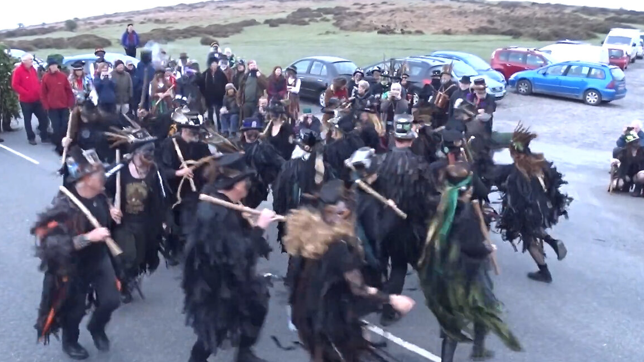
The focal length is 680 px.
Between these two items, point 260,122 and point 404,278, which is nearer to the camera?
point 404,278

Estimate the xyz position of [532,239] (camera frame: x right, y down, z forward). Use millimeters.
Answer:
(2405, 671, 7792)

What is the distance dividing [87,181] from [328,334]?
2.32 metres

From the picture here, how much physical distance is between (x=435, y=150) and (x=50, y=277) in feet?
17.3

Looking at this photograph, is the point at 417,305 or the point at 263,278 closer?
the point at 263,278

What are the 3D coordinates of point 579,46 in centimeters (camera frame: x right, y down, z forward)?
(1186, -622, 3145)

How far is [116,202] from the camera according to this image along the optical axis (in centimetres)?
640

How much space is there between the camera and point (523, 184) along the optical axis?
767cm

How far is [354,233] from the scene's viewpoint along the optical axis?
4902 mm

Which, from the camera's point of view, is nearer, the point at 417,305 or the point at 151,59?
the point at 417,305

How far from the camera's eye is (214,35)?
51715 mm

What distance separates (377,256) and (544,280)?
267 centimetres

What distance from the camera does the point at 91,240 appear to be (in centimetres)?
522

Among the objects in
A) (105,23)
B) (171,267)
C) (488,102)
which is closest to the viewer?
(171,267)

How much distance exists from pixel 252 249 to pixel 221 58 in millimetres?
12202

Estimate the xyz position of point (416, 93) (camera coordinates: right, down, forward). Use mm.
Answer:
(2170, -2015, 15620)

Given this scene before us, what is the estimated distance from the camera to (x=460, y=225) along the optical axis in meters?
5.48

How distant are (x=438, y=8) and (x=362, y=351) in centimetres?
7920

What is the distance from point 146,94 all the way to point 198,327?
1027 centimetres

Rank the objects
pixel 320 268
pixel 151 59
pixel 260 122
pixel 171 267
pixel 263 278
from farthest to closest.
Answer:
1. pixel 151 59
2. pixel 260 122
3. pixel 171 267
4. pixel 263 278
5. pixel 320 268

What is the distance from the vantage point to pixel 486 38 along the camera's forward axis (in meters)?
51.5

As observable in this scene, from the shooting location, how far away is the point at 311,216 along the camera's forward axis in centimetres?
457

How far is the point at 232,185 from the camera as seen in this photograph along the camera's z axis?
16.9 feet
